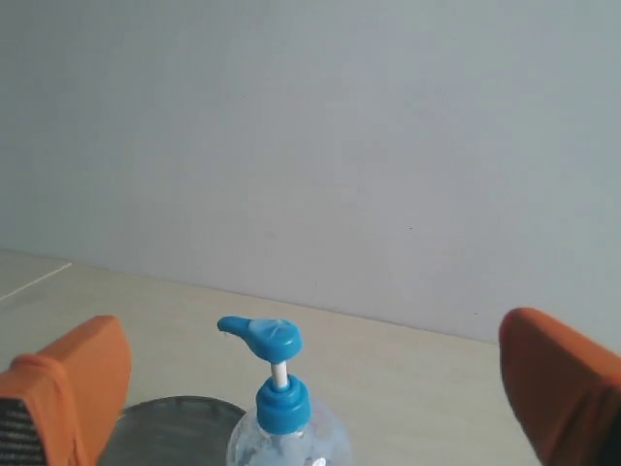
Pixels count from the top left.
Camera-to-spot at pixel [470, 430] range? Tell me briefly. Close to 53.5 cm.
What depth does the camera see the spot at pixel [310, 204] at? Tell me briefly. Its depth is about 71.7 cm.
I'd like the distance from the camera to the spot at pixel [254, 115]. Tell me briefly. 70.0 cm.
Would you say the spot at pixel [167, 329] sits under 200 cm away from the camera? Answer yes or no. yes
In this picture, how far from the camera is the spot at pixel [124, 100]? Tell me briefly. I'd estimate 78.8 cm.
In three-dimensional space, how far apart are the spot at pixel [199, 290] and the spot at pixel [124, 100]? Tell me briefly. I get 34.6 cm.
